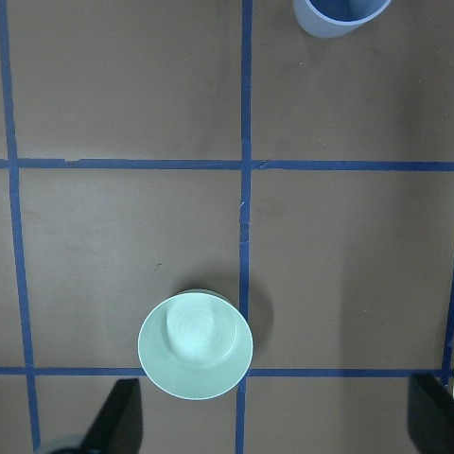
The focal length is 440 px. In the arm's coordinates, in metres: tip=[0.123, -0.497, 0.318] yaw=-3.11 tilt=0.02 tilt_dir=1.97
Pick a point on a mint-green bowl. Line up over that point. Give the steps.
Mint-green bowl: at (194, 338)
Spot straight below the gripper: (248, 241)
Error right in the image ≈ -0.064 m
Error up in the image ≈ -0.110 m
Image right, in the arm's axes = (cos(yaw), sin(yaw)) = (cos(-3.11), sin(-3.11)) = (-1.000, -0.032)
Image up, in the arm's axes = (-sin(yaw), cos(yaw)) = (0.032, -1.000)
Move = error right × image right + error up × image up = -0.064 × (-1.000, -0.032) + (-0.110) × (0.032, -1.000) = (0.060, 0.112) m
Target = tip + move = (0.123, -0.497) + (0.060, 0.112) = (0.183, -0.385) m
Distance to move = √(0.060² + 0.112²) = 0.127 m
Lined up before the move (within 0.02 m)? 0.127 ≥ 0.02, so no
